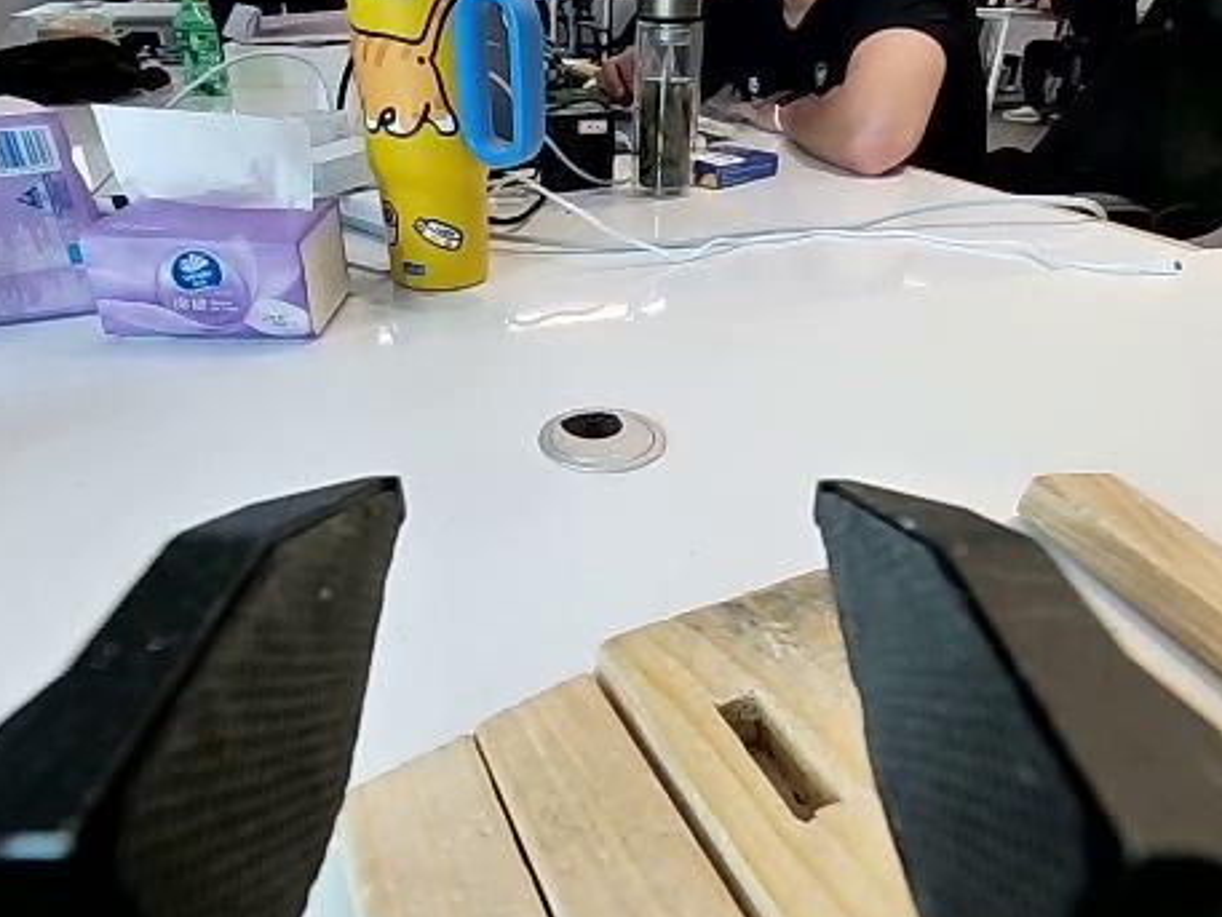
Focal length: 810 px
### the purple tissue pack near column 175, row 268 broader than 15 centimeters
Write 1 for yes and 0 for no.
0

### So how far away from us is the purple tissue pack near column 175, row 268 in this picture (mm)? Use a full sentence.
In camera coordinates, the purple tissue pack near column 175, row 268 has a depth of 444 millimeters.

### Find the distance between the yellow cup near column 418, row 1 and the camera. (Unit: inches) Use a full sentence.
The camera is separated from the yellow cup near column 418, row 1 by 18.0 inches.

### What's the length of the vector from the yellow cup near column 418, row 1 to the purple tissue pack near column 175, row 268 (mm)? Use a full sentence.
Between the yellow cup near column 418, row 1 and the purple tissue pack near column 175, row 268, the distance is 202 millimeters.

